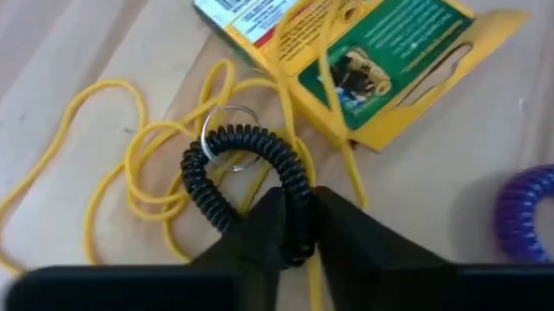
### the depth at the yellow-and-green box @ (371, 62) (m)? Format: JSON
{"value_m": 0.113}

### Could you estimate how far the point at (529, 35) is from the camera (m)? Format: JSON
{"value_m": 0.117}

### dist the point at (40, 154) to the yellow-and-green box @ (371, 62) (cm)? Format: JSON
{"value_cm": 15.1}

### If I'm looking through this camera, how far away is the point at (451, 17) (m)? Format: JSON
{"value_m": 0.112}

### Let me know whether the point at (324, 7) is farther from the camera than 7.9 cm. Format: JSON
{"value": true}

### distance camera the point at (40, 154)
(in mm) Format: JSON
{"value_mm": 138}

